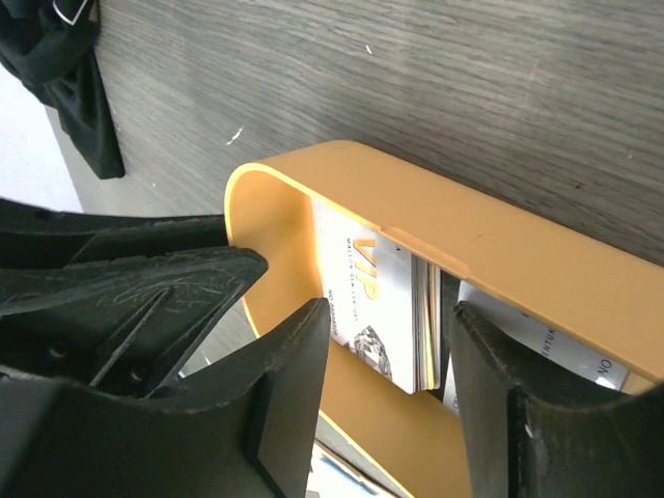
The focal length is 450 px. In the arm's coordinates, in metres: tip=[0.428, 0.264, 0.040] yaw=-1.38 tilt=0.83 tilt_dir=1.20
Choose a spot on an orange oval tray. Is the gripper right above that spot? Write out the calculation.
Orange oval tray: at (583, 279)
Spot straight below the gripper: (403, 299)
Gap right in the picture ≈ 0.059 m
Gap up in the picture ≈ 0.033 m
Picture right, in the arm's axes = (cos(yaw), sin(yaw)) = (cos(-1.38), sin(-1.38)) = (0.190, -0.982)
Picture up, in the arm's axes = (-sin(yaw), cos(yaw)) = (0.982, 0.190)
Move = gap right · picture right + gap up · picture up = 0.059 · (0.190, -0.982) + 0.033 · (0.982, 0.190) = (0.044, -0.052) m
Goal = tip + move = (0.428, 0.264) + (0.044, -0.052) = (0.472, 0.212) m
Distance to move = √(0.044² + (-0.052)²) = 0.068 m
Lined up (within 0.02 m)? 0.068 ≥ 0.02, so no
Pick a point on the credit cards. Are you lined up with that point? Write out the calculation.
Credit cards: at (377, 301)
Spot straight below the gripper: (403, 299)
Gap right in the picture ≈ -0.014 m
Gap up in the picture ≈ -0.008 m
Picture right, in the arm's axes = (cos(yaw), sin(yaw)) = (cos(-1.38), sin(-1.38)) = (0.190, -0.982)
Picture up, in the arm's axes = (-sin(yaw), cos(yaw)) = (0.982, 0.190)
Move = gap right · picture right + gap up · picture up = -0.014 · (0.190, -0.982) + (-0.008) · (0.982, 0.190) = (-0.011, 0.012) m
Goal = tip + move = (0.428, 0.264) + (-0.011, 0.012) = (0.417, 0.276) m
Distance to move = √((-0.011)² + 0.012²) = 0.016 m
Lined up (within 0.02 m)? 0.016 < 0.02, so yes
